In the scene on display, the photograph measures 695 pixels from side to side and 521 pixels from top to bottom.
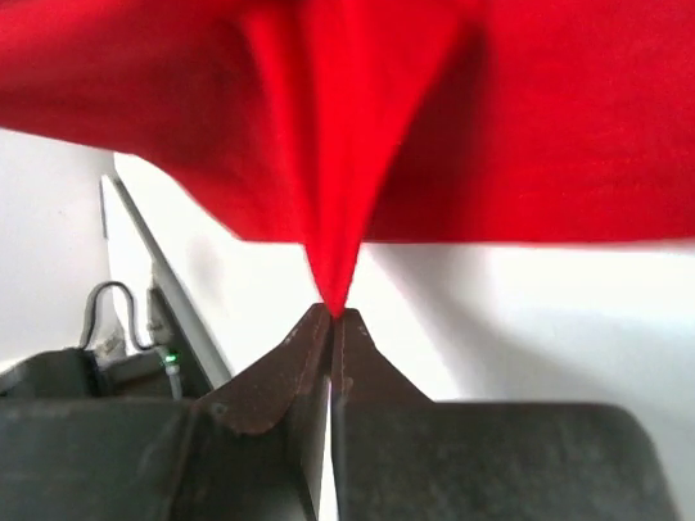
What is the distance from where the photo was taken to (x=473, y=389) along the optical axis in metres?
0.169

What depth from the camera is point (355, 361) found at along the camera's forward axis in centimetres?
9.8

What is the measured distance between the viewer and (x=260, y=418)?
70mm

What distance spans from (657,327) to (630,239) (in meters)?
0.022

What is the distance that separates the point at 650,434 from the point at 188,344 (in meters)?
0.408

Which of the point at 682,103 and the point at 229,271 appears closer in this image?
the point at 682,103

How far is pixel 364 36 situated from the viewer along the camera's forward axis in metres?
0.138

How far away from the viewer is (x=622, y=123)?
0.109 m

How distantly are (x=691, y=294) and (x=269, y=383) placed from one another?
92 mm

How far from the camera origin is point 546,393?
144 millimetres

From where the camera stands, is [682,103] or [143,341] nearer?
[682,103]

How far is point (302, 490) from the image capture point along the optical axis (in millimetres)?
68

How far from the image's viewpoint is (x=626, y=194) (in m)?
0.112

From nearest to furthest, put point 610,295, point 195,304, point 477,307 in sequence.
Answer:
point 610,295 → point 477,307 → point 195,304

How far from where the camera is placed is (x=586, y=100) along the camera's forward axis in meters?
0.113

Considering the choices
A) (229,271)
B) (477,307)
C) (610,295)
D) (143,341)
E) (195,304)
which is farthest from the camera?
(143,341)

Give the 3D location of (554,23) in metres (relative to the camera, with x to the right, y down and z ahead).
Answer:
(0.046, -0.053, 0.111)

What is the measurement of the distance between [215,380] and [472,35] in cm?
36.1

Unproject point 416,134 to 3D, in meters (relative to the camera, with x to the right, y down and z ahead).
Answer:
(0.020, -0.037, 0.147)

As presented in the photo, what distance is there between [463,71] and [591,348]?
79mm

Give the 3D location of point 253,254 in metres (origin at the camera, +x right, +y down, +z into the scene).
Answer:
(-0.056, -0.003, 0.304)

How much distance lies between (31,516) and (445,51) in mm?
126

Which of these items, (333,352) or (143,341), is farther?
(143,341)
